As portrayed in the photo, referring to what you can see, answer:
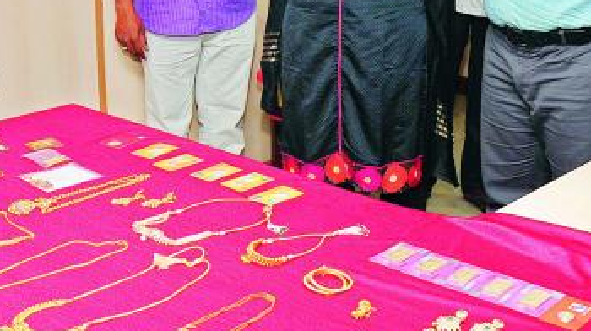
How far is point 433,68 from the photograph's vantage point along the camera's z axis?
10.4ft

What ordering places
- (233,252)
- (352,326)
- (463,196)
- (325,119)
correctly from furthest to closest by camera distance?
(463,196)
(325,119)
(233,252)
(352,326)

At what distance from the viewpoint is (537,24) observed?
254cm

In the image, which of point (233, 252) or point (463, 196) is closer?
point (233, 252)

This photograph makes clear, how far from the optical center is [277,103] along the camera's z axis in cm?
330

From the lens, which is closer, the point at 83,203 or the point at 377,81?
the point at 83,203

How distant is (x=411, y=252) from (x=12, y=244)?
60 cm

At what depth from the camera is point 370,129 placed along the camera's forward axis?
3.11 meters

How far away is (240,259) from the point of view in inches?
58.6

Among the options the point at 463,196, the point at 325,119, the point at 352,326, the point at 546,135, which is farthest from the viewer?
the point at 463,196

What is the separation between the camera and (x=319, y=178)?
3192 millimetres

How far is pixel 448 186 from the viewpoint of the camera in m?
3.95

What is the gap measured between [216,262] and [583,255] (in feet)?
1.73

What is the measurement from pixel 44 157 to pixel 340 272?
0.76 meters

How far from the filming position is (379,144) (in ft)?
10.2

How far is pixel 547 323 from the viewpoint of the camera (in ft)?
4.26

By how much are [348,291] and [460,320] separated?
0.16 m

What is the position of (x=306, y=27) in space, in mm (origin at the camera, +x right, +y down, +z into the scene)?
(34, -417, 3070)

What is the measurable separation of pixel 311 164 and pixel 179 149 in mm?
1219

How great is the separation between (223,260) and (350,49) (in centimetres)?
166

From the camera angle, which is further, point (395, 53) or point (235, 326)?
point (395, 53)

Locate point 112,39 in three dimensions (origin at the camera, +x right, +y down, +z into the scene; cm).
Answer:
(-60, -41, 332)

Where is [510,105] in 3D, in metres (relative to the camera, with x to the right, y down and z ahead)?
(0.57, -0.16, 2.70)
